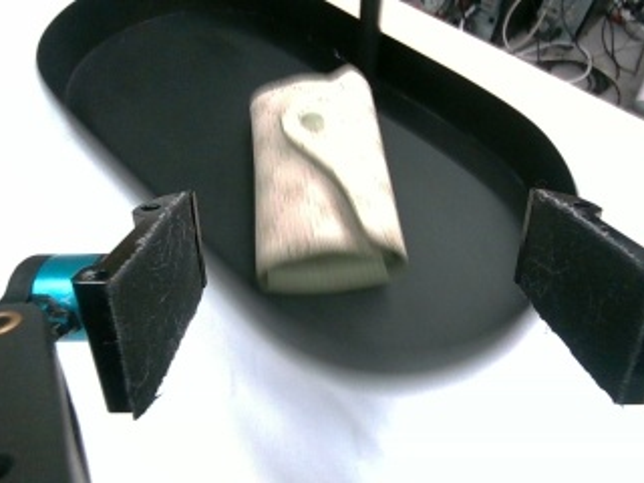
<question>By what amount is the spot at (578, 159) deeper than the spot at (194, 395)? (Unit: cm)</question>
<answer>Roughly 7.0 centimetres farther from the camera.</answer>
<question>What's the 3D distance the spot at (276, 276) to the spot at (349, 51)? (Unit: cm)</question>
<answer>roughly 15.2 centimetres</answer>
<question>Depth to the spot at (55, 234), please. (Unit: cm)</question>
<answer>Somewhere near 19.4 centimetres.</answer>
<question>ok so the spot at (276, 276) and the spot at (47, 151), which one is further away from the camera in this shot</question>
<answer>That would be the spot at (47, 151).</answer>
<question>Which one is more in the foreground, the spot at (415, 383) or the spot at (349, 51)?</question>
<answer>Should be the spot at (415, 383).</answer>
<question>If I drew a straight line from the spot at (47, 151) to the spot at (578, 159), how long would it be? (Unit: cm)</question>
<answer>It's about 27.4 centimetres.</answer>
